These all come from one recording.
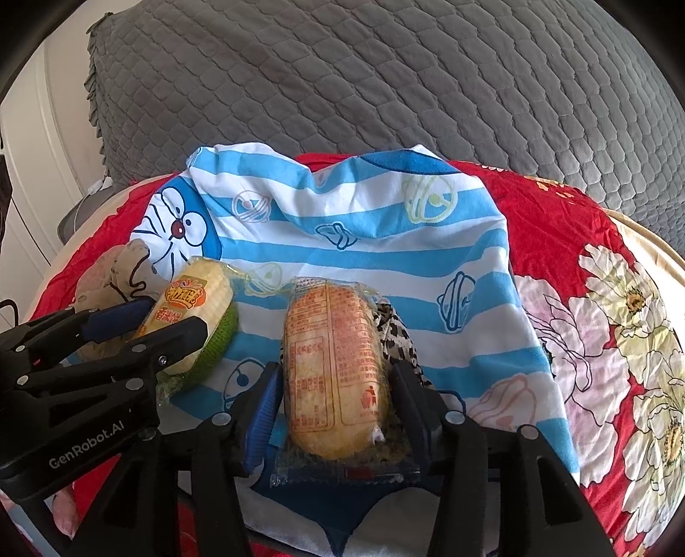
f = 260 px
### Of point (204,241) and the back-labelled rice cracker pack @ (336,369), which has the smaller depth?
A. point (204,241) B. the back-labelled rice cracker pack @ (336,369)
B.

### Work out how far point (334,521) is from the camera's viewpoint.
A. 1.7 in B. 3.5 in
B.

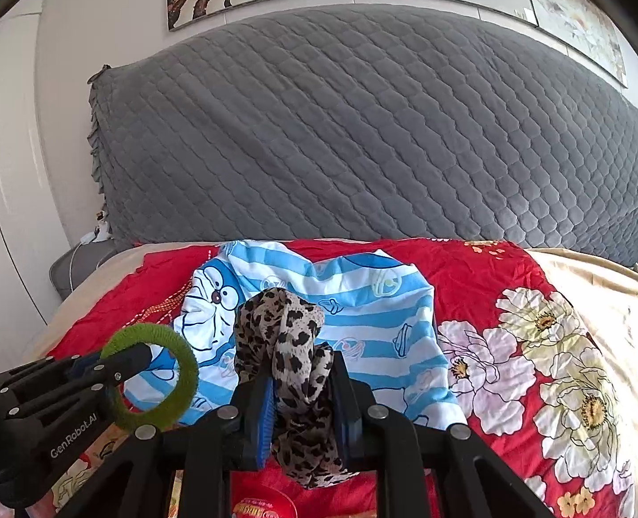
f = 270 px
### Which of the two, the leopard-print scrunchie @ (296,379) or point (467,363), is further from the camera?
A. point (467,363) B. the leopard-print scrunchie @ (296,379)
A.

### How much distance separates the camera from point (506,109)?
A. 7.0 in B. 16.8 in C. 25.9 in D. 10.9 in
B.

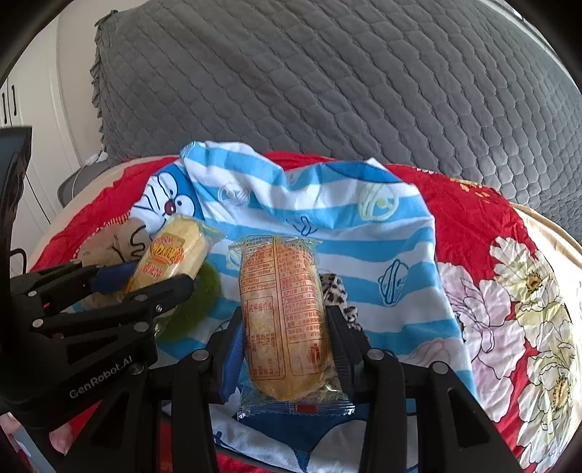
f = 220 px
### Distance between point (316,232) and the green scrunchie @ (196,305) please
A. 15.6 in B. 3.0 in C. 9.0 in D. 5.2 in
D.

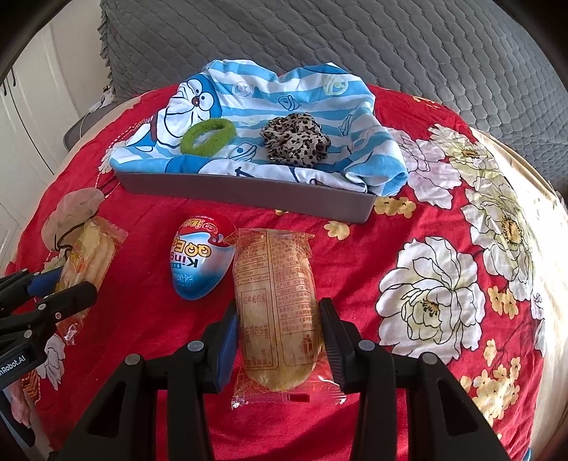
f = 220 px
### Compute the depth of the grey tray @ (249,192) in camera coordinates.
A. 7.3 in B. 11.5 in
A.

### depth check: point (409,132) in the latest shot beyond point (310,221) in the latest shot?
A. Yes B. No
A.

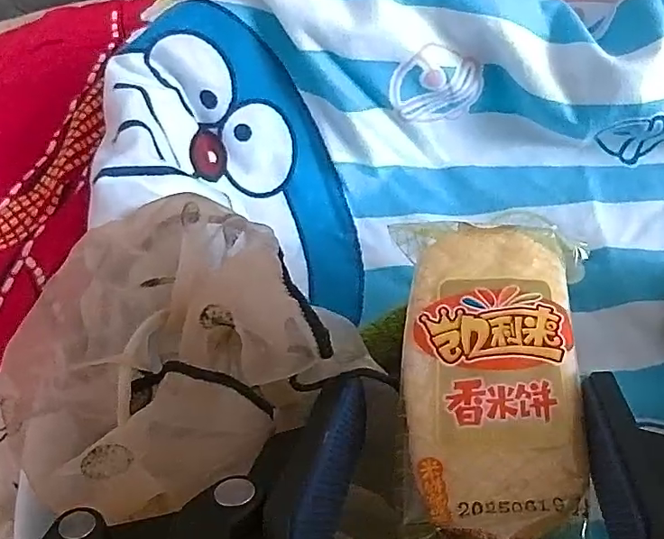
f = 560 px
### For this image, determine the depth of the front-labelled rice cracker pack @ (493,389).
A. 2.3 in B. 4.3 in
B.

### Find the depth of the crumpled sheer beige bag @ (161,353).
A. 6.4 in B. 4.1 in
B.

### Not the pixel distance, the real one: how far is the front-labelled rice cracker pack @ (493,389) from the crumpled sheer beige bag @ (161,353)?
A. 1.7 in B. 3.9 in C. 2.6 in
C.

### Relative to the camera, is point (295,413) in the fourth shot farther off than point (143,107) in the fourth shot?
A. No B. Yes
A.

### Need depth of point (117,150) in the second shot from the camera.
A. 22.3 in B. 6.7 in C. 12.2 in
A.

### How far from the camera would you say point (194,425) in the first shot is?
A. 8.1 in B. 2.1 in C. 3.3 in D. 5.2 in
D.

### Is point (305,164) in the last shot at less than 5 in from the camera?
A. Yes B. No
B.

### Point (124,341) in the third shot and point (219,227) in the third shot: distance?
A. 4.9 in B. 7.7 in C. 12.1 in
B.

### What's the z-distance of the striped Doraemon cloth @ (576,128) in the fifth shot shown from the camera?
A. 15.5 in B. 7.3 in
B.

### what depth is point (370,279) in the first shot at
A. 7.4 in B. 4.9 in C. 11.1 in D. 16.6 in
A.

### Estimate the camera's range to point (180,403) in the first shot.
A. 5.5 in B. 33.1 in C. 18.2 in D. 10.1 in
A.

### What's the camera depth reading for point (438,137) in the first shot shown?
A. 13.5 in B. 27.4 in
A.

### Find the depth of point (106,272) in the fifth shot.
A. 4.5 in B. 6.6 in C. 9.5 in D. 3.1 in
A.

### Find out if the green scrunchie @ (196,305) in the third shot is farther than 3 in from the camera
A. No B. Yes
B.

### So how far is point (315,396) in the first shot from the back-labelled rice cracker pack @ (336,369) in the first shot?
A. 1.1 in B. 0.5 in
B.

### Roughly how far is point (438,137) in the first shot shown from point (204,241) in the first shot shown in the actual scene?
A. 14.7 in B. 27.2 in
A.

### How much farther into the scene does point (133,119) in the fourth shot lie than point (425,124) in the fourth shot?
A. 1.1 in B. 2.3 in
B.

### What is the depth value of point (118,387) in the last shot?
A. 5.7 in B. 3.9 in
B.

